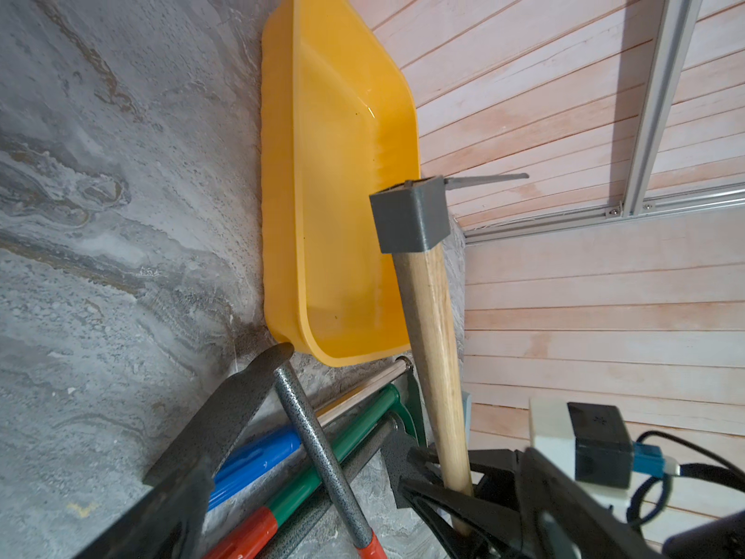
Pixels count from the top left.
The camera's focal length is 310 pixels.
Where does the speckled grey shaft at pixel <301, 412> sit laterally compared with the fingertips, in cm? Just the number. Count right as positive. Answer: -5.3
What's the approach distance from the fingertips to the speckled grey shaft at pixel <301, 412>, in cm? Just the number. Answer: 13.5
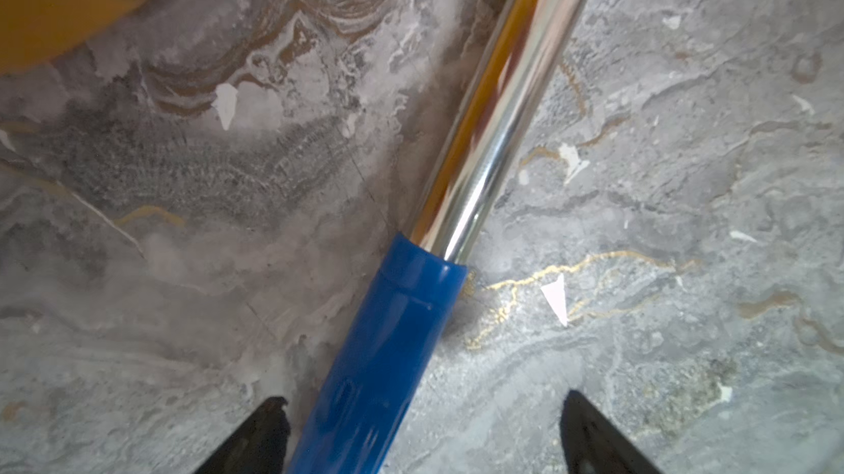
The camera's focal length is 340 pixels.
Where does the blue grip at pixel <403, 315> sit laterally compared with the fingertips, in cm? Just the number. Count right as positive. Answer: -0.6
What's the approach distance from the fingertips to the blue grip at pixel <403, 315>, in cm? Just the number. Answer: 1.3
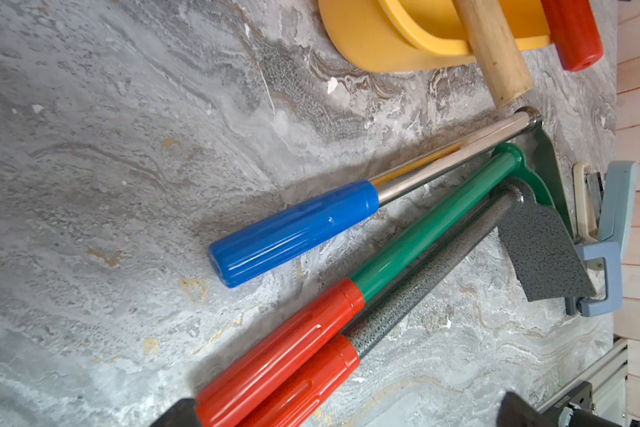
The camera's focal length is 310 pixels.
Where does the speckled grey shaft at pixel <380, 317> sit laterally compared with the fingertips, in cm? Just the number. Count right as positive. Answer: 2.4
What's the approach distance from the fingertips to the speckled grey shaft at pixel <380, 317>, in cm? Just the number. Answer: 10.6
